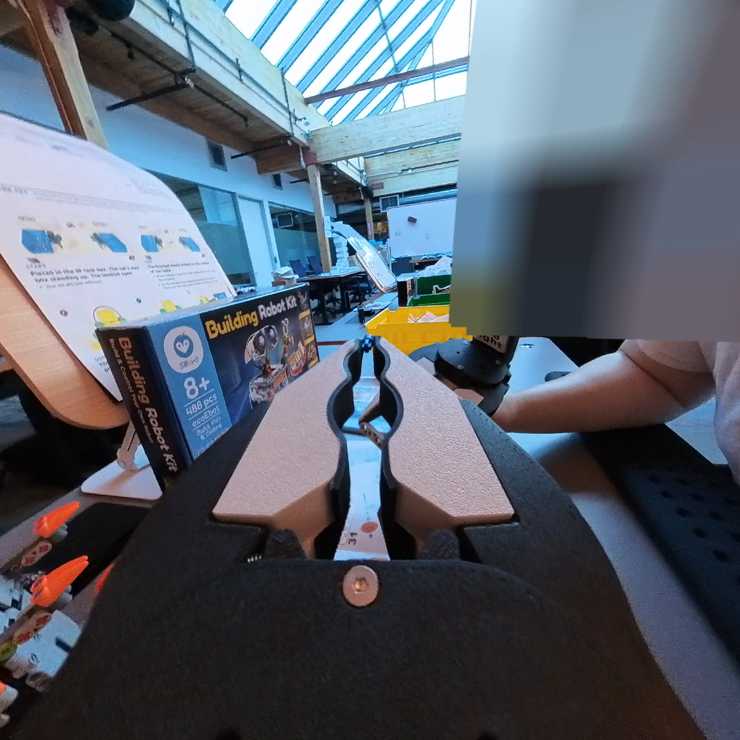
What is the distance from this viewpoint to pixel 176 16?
3.184 m

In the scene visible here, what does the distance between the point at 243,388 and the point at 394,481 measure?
35.0 centimetres

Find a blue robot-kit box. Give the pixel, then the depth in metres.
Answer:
(208,380), 0.330 metres

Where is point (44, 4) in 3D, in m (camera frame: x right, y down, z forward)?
(-2.241, -2.519, 2.140)

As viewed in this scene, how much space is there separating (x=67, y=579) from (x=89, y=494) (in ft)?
1.100

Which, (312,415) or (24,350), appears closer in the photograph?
(312,415)

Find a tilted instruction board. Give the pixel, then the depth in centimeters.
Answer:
[80, 260], 34.4 centimeters

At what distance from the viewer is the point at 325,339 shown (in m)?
1.118

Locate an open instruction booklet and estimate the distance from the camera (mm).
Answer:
[361,534], 303 mm

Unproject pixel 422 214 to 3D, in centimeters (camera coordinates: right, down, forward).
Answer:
(65.6, -193.9, 387.0)

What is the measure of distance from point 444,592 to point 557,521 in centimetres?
3.0

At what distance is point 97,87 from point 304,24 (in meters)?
3.127

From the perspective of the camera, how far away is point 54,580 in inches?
6.51

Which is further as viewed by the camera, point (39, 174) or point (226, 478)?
point (39, 174)

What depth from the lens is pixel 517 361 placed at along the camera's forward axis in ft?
2.319

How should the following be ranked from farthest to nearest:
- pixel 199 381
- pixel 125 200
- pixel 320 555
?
pixel 125 200
pixel 199 381
pixel 320 555

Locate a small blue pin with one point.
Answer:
(367, 341)

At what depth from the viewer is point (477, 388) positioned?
292 mm

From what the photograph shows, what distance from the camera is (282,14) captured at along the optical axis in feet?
14.494

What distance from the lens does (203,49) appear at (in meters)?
3.564

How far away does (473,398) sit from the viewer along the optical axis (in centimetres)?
28.3
